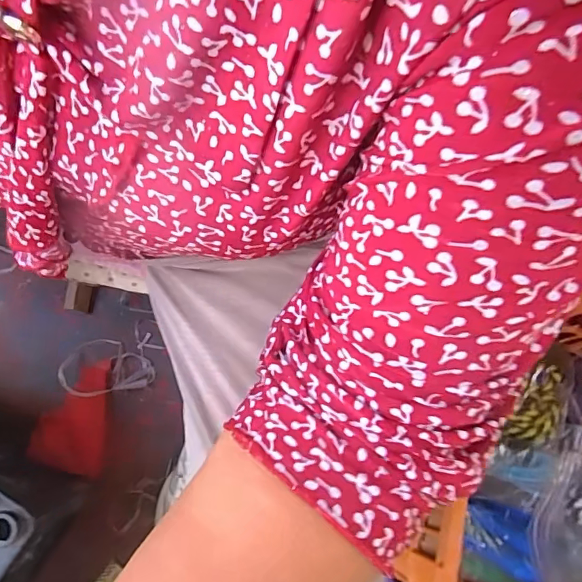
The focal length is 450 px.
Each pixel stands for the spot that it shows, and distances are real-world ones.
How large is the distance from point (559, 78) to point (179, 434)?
66.2 centimetres

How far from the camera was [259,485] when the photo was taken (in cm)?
16.8

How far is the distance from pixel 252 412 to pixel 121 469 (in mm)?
563

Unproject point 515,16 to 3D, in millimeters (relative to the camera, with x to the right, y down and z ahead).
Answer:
(49, -61, 114)

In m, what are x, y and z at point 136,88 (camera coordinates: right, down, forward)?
(-0.058, -0.072, 0.167)

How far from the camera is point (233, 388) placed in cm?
30.7

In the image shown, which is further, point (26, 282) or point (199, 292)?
point (26, 282)

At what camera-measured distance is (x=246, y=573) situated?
0.15 meters

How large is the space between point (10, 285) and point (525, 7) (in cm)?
77.5

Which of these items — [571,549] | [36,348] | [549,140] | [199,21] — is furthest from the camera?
[36,348]

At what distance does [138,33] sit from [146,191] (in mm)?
64

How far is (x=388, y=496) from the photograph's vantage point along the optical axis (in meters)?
0.17

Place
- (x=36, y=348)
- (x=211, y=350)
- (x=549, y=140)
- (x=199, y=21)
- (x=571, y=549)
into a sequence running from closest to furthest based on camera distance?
(x=549, y=140) → (x=199, y=21) → (x=211, y=350) → (x=571, y=549) → (x=36, y=348)

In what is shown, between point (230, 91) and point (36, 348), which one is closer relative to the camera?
point (230, 91)

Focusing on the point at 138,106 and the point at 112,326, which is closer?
the point at 138,106

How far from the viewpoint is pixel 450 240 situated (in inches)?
5.57

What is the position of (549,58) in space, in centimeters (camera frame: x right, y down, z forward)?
(5.7, -5.1, 11.5)

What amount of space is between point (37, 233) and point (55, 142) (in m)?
0.07

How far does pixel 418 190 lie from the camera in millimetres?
144

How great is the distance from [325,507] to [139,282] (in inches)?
15.34

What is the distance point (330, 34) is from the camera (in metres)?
0.14

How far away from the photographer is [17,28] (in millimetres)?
152

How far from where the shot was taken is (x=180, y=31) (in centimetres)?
14.8
